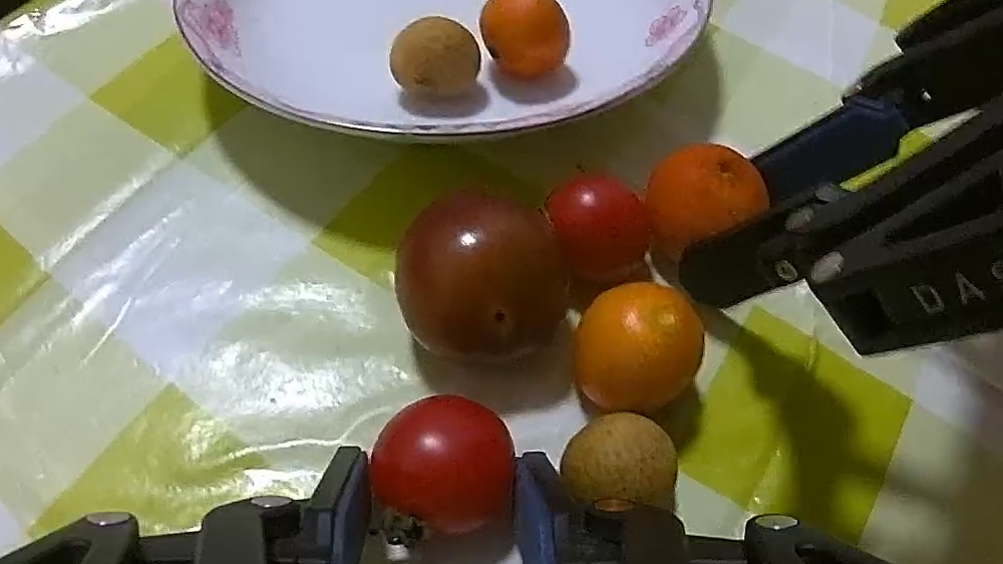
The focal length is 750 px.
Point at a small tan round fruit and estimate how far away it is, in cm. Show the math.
Position in the image: (621, 455)
Edge pixels: (562, 453), (677, 463)
Apparent size = √((677 − 562)² + (463 − 453)²) = 115 px
Actual size ≈ 2.5 cm
Distance from the camera = focal length × actual size ÷ apparent size = 750 × 2.5 ÷ 115 = 16.3 cm
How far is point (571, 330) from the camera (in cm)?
18.9
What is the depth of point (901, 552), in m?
0.15
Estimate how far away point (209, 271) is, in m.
0.20
